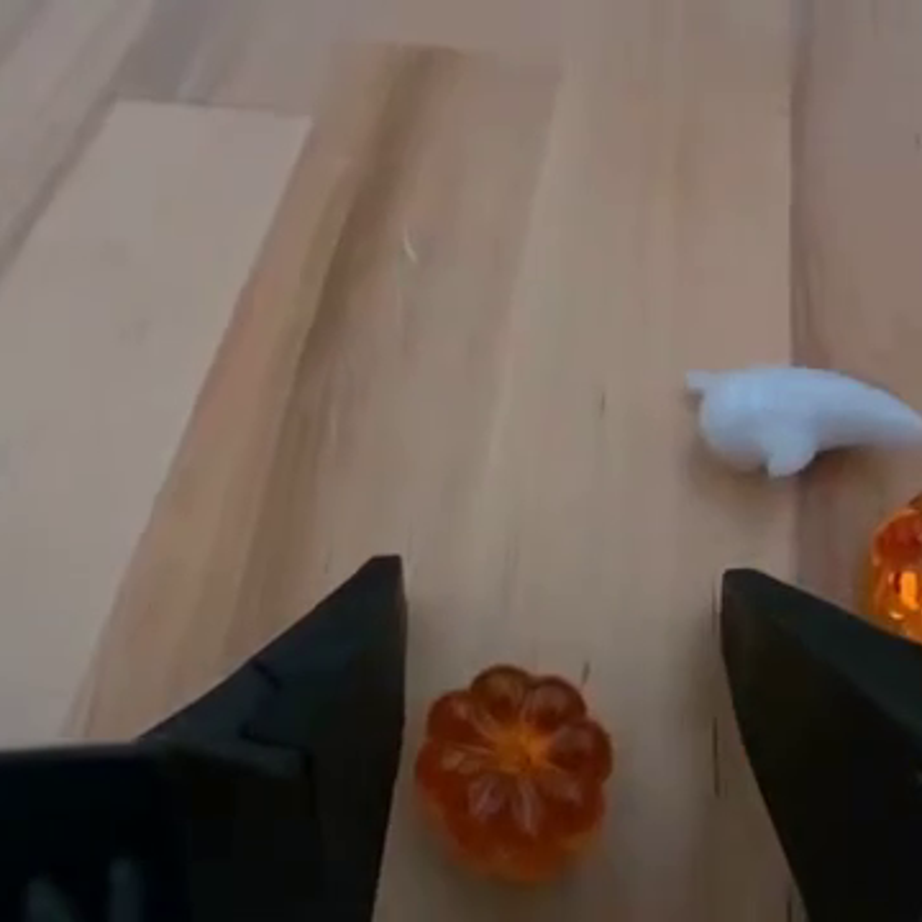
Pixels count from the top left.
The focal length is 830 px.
[request] Seen from the camera, which direction should I sweep my arm to get from the small orange pumpkin trinket near (516, 746) over to the white ghost trinket near (784, 411): right or left?
Options: right | left
[reply] right
[request] If someone viewed this photo upside down, would the small orange pumpkin trinket near (516, 746) look higher than the white ghost trinket near (784, 411) to them?
Options: yes | no
[reply] yes
[request] Would the white ghost trinket near (784, 411) appear on the right or left if this photo were shown mirrored?
Options: right | left
[reply] left
